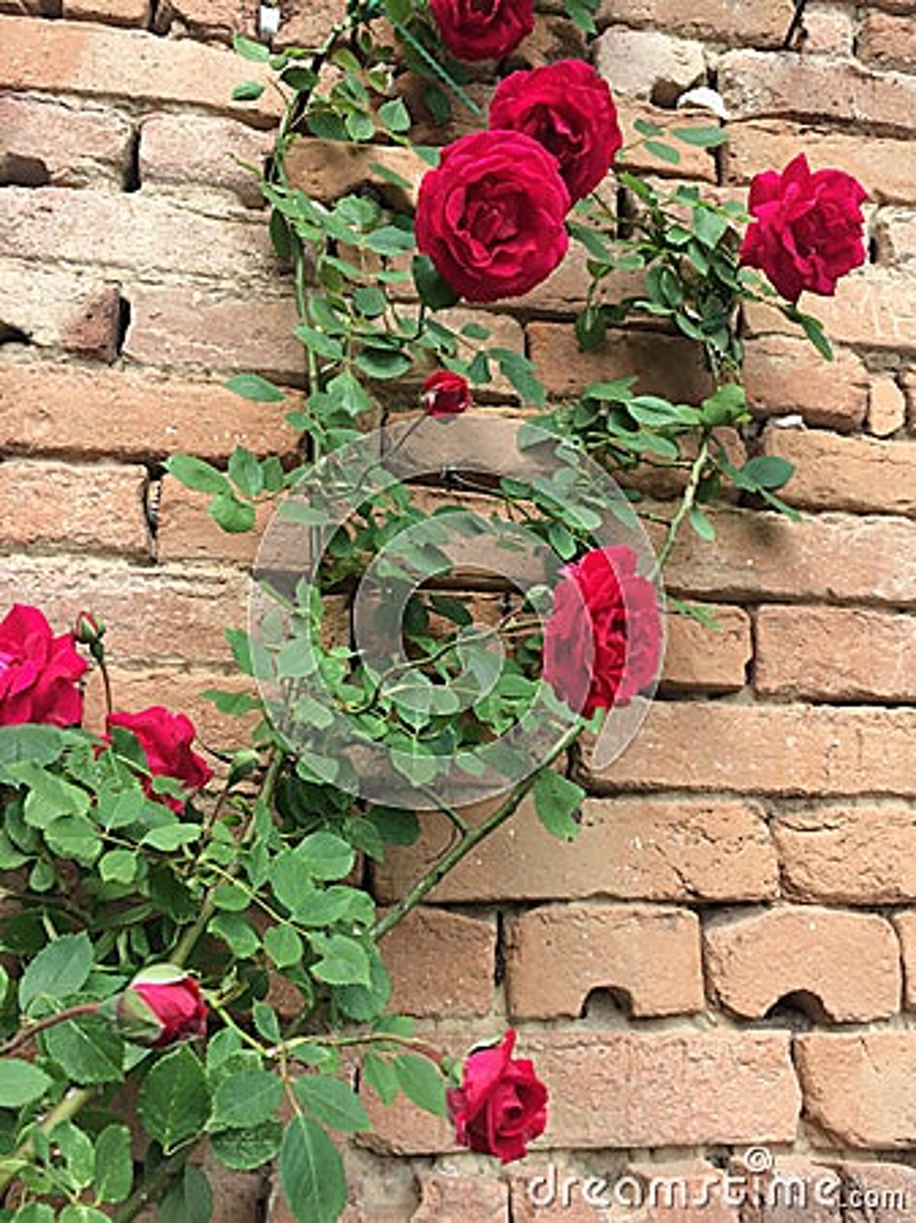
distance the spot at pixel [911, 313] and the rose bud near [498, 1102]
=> approx. 2 feet
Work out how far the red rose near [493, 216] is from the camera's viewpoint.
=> approx. 4 feet
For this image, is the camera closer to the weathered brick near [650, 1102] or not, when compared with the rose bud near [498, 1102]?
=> no
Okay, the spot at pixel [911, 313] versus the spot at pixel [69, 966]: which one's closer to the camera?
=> the spot at pixel [69, 966]
